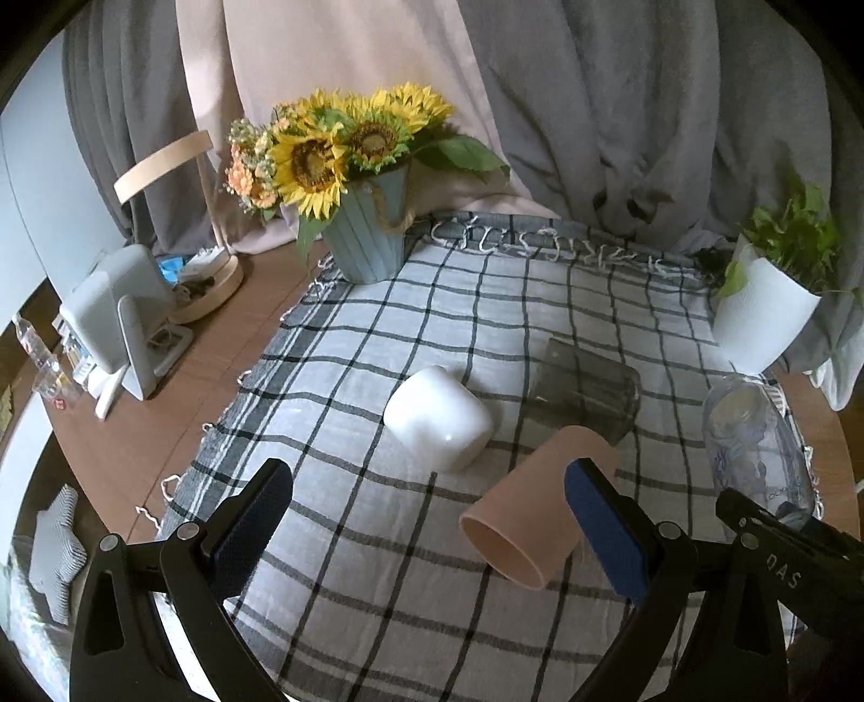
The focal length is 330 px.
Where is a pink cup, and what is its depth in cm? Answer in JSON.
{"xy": [523, 527], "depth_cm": 16.5}
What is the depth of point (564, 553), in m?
0.167
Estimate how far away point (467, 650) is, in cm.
16.6
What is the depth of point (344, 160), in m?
0.256
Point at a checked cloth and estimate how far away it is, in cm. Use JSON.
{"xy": [367, 598], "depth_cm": 19.8}
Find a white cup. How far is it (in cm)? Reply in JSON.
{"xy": [436, 418], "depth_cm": 23.5}
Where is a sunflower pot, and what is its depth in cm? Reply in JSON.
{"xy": [364, 237], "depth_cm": 39.4}
